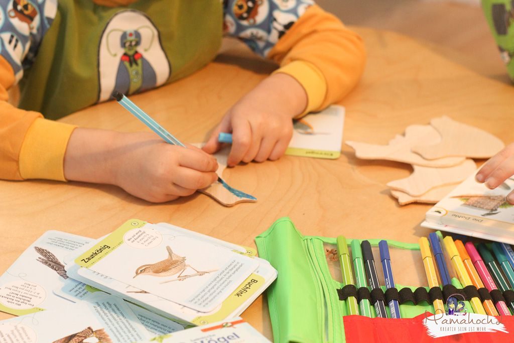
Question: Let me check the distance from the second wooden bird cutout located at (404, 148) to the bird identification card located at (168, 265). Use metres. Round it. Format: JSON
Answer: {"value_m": 0.27}

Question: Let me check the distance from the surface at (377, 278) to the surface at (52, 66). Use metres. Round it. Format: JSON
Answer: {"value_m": 0.40}

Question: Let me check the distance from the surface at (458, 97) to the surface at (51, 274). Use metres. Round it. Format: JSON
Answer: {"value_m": 0.47}

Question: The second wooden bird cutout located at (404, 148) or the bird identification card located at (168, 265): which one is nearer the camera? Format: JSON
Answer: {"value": "bird identification card"}

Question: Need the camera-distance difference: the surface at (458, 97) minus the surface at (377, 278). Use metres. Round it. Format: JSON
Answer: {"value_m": 0.28}

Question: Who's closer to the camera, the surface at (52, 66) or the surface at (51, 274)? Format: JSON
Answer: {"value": "surface at (51, 274)"}

